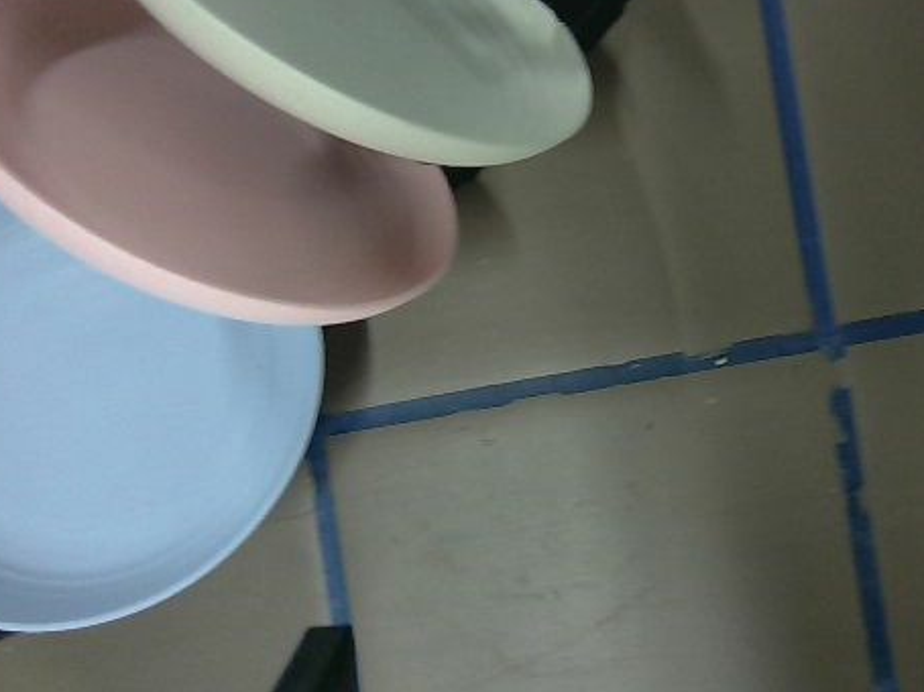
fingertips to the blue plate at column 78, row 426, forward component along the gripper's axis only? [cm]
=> about 27.3 centimeters
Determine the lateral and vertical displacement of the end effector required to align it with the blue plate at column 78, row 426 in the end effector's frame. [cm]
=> left: 23.6 centimeters, down: 2.7 centimeters
